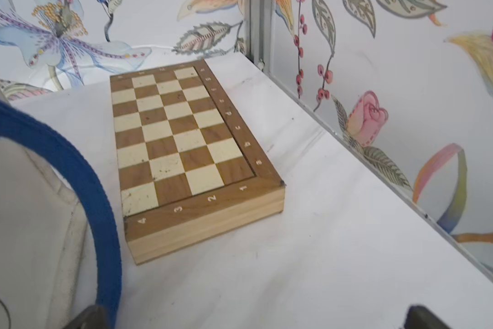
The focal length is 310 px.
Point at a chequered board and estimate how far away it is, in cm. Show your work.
Location: (180, 155)
Edge pixels: (116, 148), (221, 115)
Size in pixels = √((221 − 116)² + (148 − 115)²) = 110 px
Real size ≈ 10.0 cm
Depth = focal length × real size ÷ size in pixels = 310 × 10.0 ÷ 110 = 28.2 cm
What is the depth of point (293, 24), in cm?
45.7
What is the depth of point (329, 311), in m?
0.199
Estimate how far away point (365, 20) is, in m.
0.334
